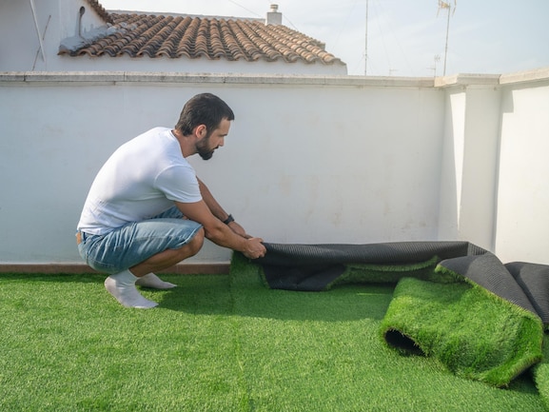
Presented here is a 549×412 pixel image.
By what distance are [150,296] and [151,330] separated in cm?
70

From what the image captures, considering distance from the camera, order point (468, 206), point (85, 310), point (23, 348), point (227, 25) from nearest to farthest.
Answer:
point (23, 348) < point (85, 310) < point (468, 206) < point (227, 25)

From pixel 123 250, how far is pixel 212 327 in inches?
29.2

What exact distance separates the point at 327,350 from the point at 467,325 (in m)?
0.73

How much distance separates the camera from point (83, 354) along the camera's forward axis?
2.75 metres

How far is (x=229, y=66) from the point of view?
931cm

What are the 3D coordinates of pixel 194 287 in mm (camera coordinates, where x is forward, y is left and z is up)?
(3996, 589, -603)

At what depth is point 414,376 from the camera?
2.57 meters

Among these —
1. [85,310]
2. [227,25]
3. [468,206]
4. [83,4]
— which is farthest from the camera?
[227,25]

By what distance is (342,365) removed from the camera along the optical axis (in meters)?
2.67

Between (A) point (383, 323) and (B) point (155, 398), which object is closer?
(B) point (155, 398)

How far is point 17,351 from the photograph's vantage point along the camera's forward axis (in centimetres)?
277

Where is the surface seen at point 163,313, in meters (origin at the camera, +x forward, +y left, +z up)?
(3.35, 0.69, -0.66)

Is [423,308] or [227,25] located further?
[227,25]

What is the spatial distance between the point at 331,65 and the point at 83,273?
6456 millimetres

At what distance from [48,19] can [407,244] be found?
24.6ft

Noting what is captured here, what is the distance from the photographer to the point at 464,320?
2835mm

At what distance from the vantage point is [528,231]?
3.82m

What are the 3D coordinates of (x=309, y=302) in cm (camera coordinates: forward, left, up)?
(363, -24, -65)

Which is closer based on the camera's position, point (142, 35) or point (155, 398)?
point (155, 398)

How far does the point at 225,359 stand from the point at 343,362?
1.96 feet

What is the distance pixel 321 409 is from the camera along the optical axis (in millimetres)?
2275

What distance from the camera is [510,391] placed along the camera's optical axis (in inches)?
96.3
